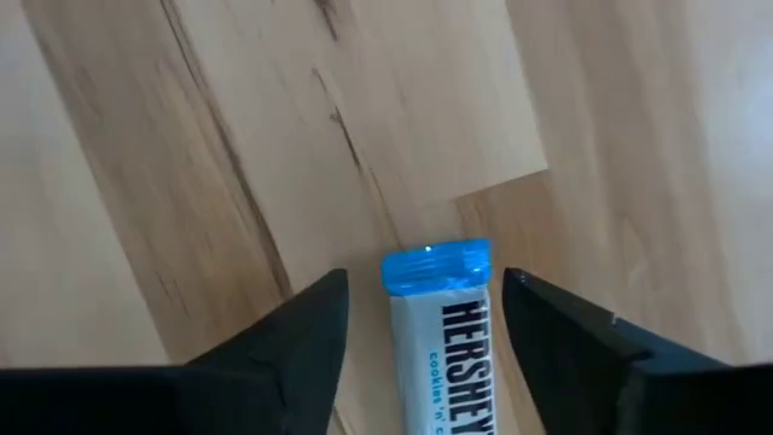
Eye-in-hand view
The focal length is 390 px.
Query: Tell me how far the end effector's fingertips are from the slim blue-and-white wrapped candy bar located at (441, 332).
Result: 0.016 metres.
